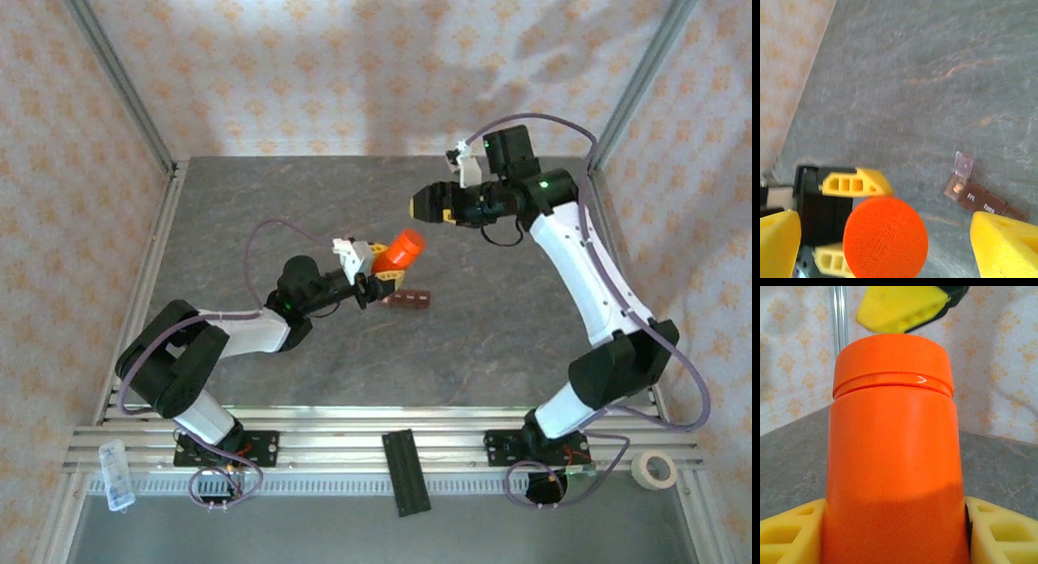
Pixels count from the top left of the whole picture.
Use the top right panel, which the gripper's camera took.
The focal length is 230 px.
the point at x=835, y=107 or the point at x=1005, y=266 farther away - The point at x=835, y=107
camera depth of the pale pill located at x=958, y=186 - 356 mm
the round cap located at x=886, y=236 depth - 130 mm
